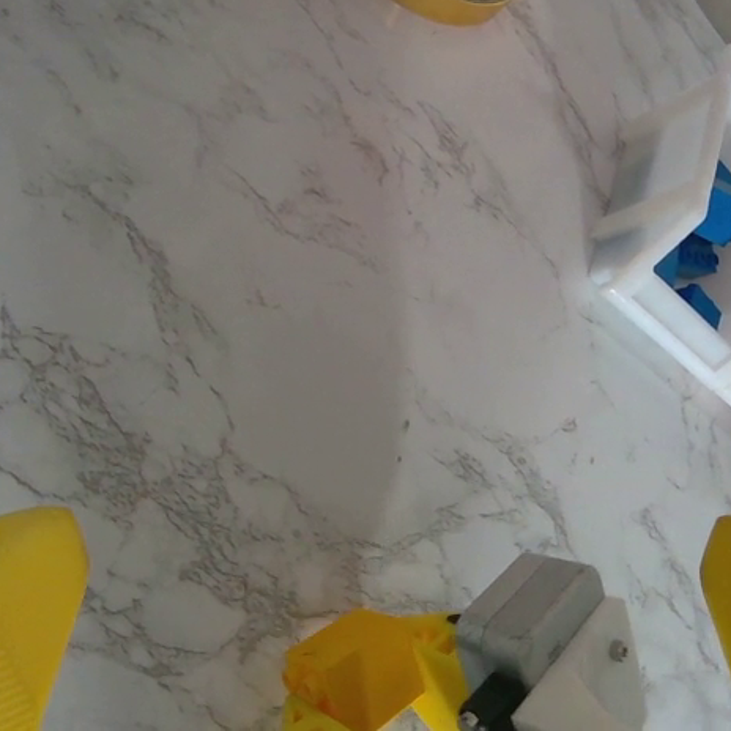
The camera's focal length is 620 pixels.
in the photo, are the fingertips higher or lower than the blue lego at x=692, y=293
lower
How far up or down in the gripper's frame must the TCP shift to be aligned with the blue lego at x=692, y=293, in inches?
3.6 down
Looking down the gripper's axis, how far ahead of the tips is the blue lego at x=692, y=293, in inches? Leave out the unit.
11.8
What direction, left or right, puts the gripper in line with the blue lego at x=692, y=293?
right
